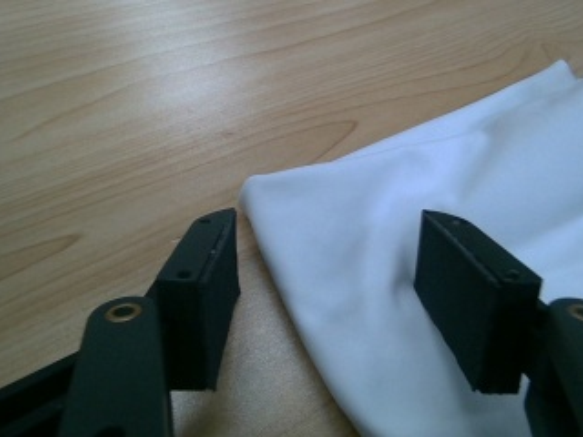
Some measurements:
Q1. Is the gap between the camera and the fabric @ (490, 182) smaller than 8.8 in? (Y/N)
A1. Y

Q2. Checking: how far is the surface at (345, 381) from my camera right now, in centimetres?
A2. 8.1 cm

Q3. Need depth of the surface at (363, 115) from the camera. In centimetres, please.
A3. 14.6 cm

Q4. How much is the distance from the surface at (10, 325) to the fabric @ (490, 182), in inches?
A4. 5.3 in

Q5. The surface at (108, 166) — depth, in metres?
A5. 0.127 m

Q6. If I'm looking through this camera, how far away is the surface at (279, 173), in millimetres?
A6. 109 mm

